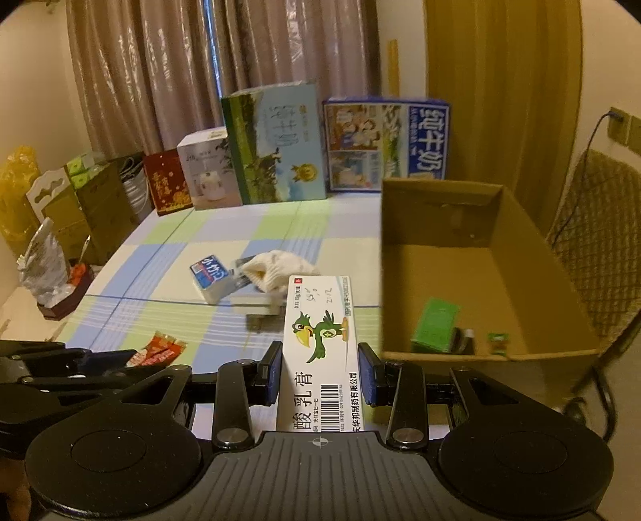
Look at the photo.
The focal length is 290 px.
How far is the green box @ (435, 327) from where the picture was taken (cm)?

Roughly 24.2 cm.

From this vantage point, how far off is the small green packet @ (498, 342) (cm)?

It's 33.8 cm away.

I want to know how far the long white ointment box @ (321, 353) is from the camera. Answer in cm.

It's roughly 13.6 cm from the lens.

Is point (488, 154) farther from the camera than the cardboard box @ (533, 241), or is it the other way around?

I think point (488, 154).

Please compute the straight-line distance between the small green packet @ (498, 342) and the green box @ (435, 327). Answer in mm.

Just about 171 mm.

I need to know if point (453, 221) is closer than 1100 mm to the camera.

yes

